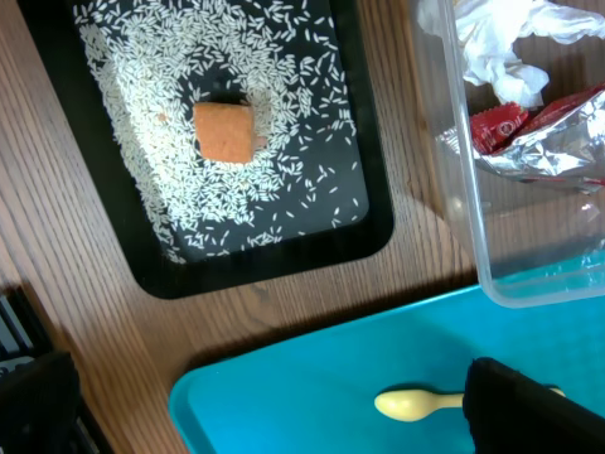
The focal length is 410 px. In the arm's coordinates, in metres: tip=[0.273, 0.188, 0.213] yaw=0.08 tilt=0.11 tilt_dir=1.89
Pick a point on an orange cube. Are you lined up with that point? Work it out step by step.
Orange cube: pixel (224, 120)
Spot straight below the gripper: (279, 174)
Offset right in the image ≈ -0.035 m
Offset up in the image ≈ 0.040 m
Image right, in the arm's axes = (cos(yaw), sin(yaw)) = (cos(0.08), sin(0.08)) = (0.997, 0.080)
Image up, in the arm's axes = (-sin(yaw), cos(yaw)) = (-0.080, 0.997)
Move = offset right · image right + offset up · image up = -0.035 · (0.997, 0.080) + 0.040 · (-0.080, 0.997) = (-0.038, 0.037) m
Target = tip + move = (0.273, 0.188) + (-0.038, 0.037) = (0.235, 0.225) m
Length of the move = √((-0.038)² + 0.037²) = 0.053 m
Lined up (within 0.02 m)? 0.053 ≥ 0.02, so no
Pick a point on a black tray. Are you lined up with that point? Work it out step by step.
Black tray: pixel (168, 279)
Spot straight below the gripper: (279, 174)
Offset right in the image ≈ -0.084 m
Offset up in the image ≈ -0.081 m
Image right, in the arm's axes = (cos(yaw), sin(yaw)) = (cos(0.08), sin(0.08)) = (0.997, 0.080)
Image up, in the arm's axes = (-sin(yaw), cos(yaw)) = (-0.080, 0.997)
Move = offset right · image right + offset up · image up = -0.084 · (0.997, 0.080) + (-0.081) · (-0.080, 0.997) = (-0.077, -0.087) m
Target = tip + move = (0.273, 0.188) + (-0.077, -0.087) = (0.196, 0.101) m
Length of the move = √((-0.077)² + (-0.087)²) = 0.116 m
Lined up (within 0.02 m)? 0.116 ≥ 0.02, so no
